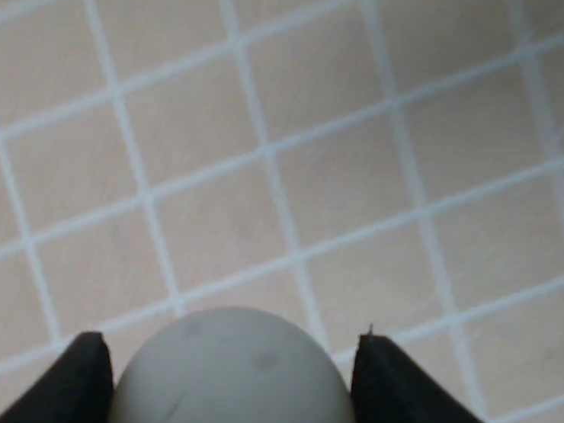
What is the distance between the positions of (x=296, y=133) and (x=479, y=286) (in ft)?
0.28

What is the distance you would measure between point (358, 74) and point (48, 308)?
14.2 centimetres

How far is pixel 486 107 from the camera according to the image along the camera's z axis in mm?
248

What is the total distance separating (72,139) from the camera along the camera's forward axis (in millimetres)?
247

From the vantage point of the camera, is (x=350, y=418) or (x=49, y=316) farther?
(x=49, y=316)

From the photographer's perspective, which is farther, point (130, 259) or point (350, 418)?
point (130, 259)

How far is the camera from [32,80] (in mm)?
245

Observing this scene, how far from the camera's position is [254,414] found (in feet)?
0.30

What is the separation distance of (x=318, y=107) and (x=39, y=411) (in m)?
0.18

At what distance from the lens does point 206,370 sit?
0.309 ft

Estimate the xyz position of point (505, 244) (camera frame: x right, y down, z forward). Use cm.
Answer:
(7.8, 1.2, 25.2)

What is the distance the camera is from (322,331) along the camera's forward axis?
0.830 feet

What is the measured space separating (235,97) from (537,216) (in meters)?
0.11

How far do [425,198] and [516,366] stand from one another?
0.07 metres

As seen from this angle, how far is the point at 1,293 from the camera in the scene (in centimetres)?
25.0

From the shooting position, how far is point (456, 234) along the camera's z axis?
0.25 m

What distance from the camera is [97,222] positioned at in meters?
0.25

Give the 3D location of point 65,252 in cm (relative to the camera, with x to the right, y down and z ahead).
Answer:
(-8.0, 1.5, 25.0)

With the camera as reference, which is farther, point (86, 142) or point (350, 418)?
point (86, 142)

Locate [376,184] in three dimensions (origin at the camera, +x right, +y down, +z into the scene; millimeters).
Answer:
(33, -10, 250)

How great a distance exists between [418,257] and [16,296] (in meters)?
0.15
